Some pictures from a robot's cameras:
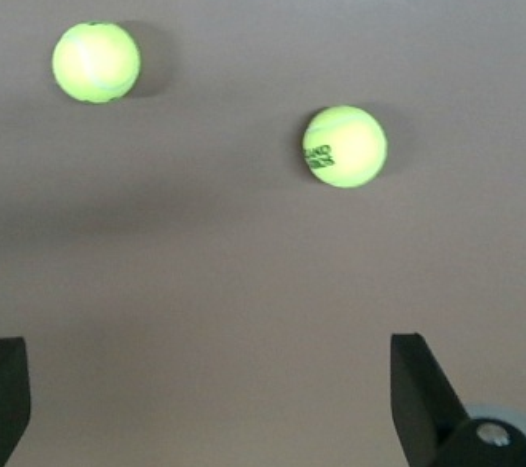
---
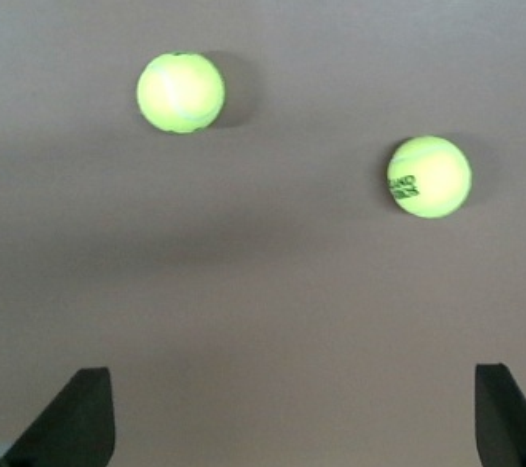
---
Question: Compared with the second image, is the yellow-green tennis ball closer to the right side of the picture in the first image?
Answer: No.

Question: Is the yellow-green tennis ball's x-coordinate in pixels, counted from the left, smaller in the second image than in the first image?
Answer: No.

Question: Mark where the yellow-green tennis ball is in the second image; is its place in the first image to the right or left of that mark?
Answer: Left.

